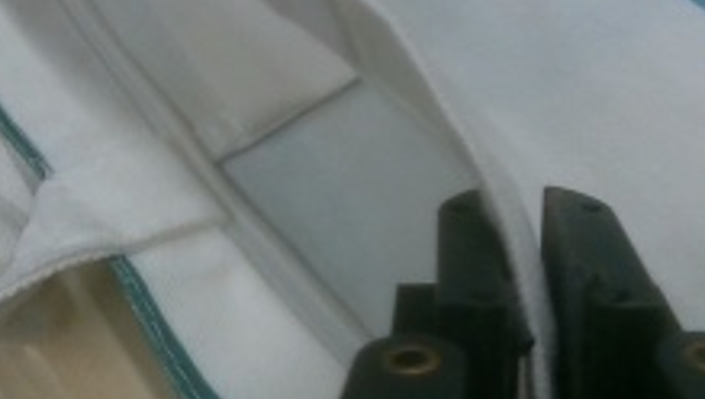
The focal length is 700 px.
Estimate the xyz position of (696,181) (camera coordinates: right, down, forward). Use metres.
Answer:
(0.083, -0.004, 0.160)

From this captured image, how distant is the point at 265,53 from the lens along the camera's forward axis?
176 mm

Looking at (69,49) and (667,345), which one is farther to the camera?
(69,49)

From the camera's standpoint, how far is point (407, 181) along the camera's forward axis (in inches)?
6.44

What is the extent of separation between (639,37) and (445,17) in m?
0.05

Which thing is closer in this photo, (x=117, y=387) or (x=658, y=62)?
(x=117, y=387)

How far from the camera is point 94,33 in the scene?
7.04 inches

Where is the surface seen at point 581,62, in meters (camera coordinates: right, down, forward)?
(0.059, -0.035, 0.173)

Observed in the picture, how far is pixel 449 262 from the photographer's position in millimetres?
86

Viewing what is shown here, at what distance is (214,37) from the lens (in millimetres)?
178

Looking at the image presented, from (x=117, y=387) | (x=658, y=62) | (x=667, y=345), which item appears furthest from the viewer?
(x=658, y=62)

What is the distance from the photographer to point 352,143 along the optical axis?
0.17 m

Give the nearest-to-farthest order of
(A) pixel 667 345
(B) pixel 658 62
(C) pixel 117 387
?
(A) pixel 667 345 → (C) pixel 117 387 → (B) pixel 658 62

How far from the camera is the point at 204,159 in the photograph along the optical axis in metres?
0.17

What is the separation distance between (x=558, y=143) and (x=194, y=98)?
0.09 metres

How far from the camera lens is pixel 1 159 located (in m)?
0.16

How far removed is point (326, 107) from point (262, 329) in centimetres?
5.7

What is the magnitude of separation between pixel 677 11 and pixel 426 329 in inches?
5.45

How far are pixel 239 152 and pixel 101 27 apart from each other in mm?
48

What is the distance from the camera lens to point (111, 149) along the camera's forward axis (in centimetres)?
16.1

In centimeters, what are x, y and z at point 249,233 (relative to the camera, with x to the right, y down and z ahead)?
(-2.2, 0.7, 15.6)

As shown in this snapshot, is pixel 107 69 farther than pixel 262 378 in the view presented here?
Yes
